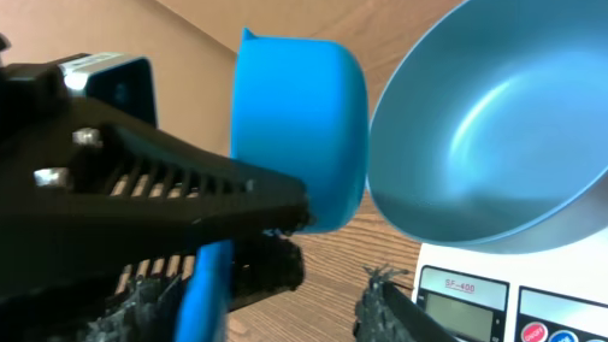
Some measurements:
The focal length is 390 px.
### Compute the depth of the spot at pixel (515, 261) in camera coordinates.
A: 9.9 inches
B: 19.8 inches
A

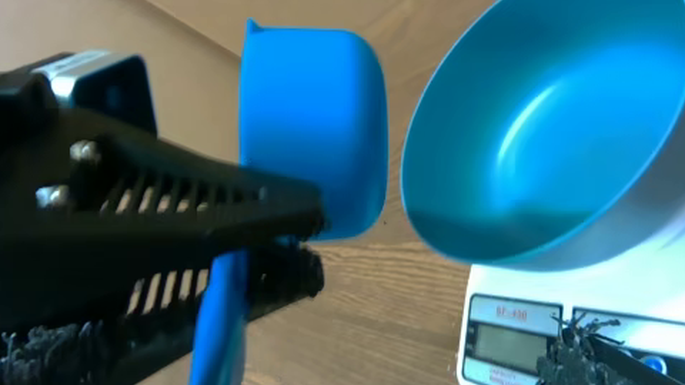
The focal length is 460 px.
### Compute the depth of the spot at pixel (361, 375) in camera coordinates.
A: 16.2 inches
B: 11.5 inches
A

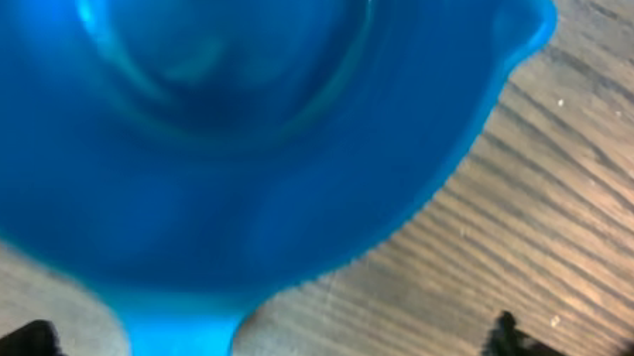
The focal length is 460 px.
### Compute the depth of the spot at pixel (130, 79) in camera coordinates.
A: 11.2 inches
B: 5.7 inches
C: 8.0 inches
D: 4.1 inches
D

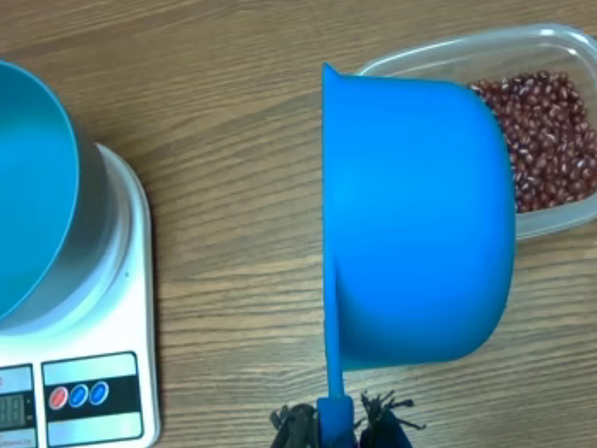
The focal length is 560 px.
### Compute the depth of the spot at pixel (460, 269) in camera coordinates.
A: 11.0 inches
B: 6.6 inches
C: 2.3 inches
D: 3.9 inches
D

